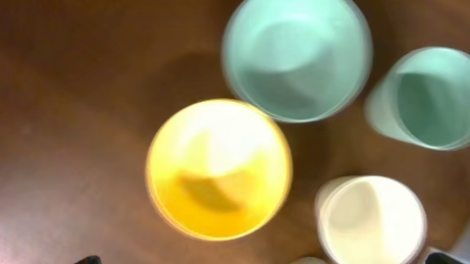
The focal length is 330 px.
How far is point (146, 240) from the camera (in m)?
0.331
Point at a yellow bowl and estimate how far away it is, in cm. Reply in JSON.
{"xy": [218, 170], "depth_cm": 32.9}
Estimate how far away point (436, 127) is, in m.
0.289
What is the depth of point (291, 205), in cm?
33.4
